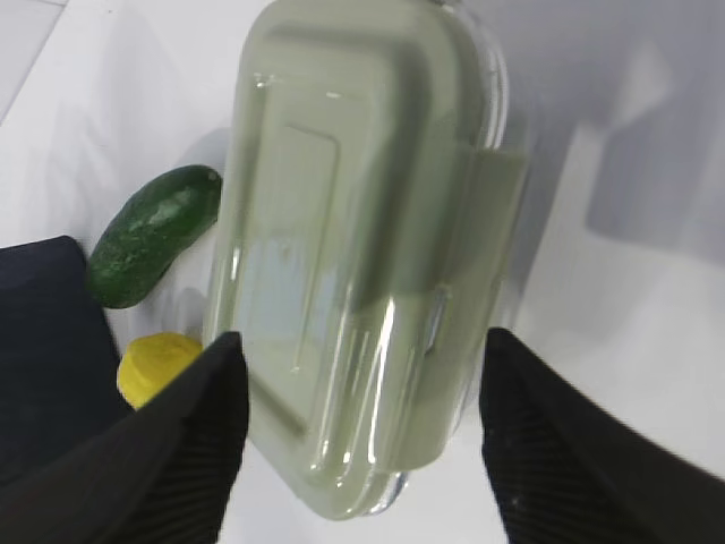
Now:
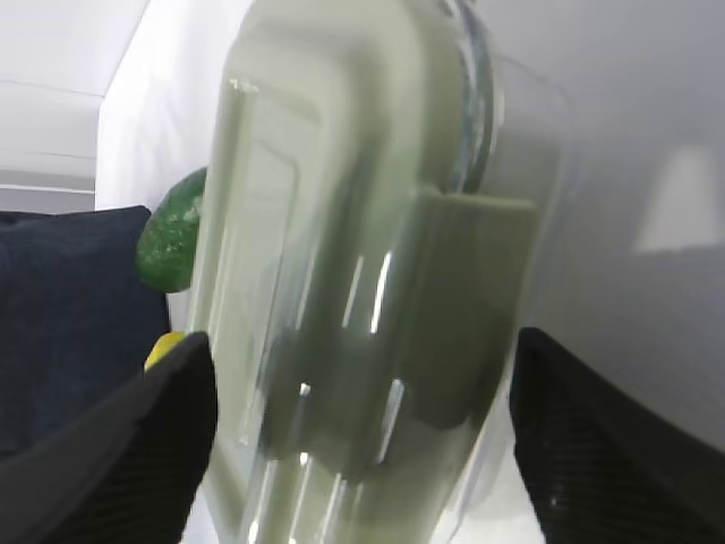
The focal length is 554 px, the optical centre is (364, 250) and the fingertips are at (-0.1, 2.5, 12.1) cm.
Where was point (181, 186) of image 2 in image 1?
[143, 193]
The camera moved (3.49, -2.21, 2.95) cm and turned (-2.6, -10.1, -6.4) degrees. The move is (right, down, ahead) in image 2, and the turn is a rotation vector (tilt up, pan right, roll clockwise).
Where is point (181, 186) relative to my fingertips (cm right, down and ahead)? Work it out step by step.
Match in image 1: (143, 193)
Lens distortion: small
Without the rotation = (143, 193) rotated by (2.6, 10.1, 6.4) degrees = (257, 153)
Parallax in x = 257 - 181 = 76 px
Pixels from centre = 257 - 364 = -107 px
Depth = (focal length * move right - pixels from centre * move ahead) / parallax = (554 * 3.49 - (-107) * 2.95) / 76 = (1933.46 - (-315.65)) / 76 = 2249.11 / 76 = 29.6 cm
Right of the camera = (x - centre x) * depth / focal length = (181 - 364) * 29.6 / 554 = -9.8 cm
Down from the camera = (y - centre y) * depth / focal length = (186 - 250) * 29.6 / 554 = -3.4 cm
From the fingertips = (right, down, depth) - fingertips = (-9.8, -3.4, 29.6) - (-0.1, 2.5, 12.1) = (-9.7, -5.9, 17.5) cm
Would closing now pinch that exact spot? no
